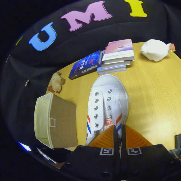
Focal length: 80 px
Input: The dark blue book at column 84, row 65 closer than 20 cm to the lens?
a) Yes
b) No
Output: b
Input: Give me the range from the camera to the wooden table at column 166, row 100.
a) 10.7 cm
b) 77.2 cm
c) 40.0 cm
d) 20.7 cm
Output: d
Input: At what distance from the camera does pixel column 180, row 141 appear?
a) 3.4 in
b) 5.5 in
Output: a
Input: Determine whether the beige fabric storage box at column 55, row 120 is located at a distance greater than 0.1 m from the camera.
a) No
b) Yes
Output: b
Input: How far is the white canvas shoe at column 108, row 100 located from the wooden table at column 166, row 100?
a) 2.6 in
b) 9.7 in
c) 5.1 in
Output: b
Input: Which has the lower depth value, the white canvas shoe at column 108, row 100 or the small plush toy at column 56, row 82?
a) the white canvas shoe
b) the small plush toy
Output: a
